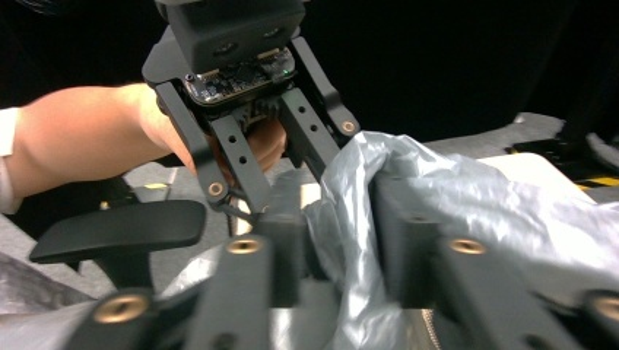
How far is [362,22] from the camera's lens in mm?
1131

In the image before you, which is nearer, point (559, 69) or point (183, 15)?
point (183, 15)

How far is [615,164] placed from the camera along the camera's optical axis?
1368mm

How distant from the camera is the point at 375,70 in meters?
1.26

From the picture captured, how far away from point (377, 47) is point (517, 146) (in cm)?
87.0

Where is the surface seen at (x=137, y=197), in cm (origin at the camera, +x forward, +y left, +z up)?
(146.7, 79.4, -10.7)

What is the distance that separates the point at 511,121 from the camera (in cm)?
155.3

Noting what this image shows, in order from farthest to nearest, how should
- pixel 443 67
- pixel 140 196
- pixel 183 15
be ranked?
pixel 140 196
pixel 443 67
pixel 183 15

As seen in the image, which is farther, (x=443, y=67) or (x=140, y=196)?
(x=140, y=196)

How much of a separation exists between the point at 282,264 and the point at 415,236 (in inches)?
1.36

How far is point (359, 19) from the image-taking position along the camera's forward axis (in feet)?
3.68

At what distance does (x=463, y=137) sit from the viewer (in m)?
1.57

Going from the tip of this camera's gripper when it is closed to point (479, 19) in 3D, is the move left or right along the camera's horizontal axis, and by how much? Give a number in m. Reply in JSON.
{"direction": "right", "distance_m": 0.638}

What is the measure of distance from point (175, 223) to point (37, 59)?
970 mm

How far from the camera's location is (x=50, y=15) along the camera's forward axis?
1014 millimetres

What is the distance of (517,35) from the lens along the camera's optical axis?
1260 millimetres

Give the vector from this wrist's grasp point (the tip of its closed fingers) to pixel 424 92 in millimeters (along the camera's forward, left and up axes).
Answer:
(1252, -487, 361)

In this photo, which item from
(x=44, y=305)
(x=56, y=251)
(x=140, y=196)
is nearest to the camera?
(x=44, y=305)

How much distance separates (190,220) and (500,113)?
1540 millimetres

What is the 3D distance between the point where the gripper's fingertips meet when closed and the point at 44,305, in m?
0.45

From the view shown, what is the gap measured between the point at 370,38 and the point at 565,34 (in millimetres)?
851

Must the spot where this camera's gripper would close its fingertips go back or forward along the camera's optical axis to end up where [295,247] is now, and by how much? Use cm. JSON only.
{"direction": "back", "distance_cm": 2.8}

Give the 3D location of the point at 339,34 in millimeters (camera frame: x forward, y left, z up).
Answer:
(1142, -110, 507)

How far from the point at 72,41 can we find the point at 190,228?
1.04 metres

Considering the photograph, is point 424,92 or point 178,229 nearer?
point 178,229

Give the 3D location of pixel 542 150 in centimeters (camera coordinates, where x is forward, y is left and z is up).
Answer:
(147.5, -109.3, 11.1)

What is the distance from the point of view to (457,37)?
4.023ft
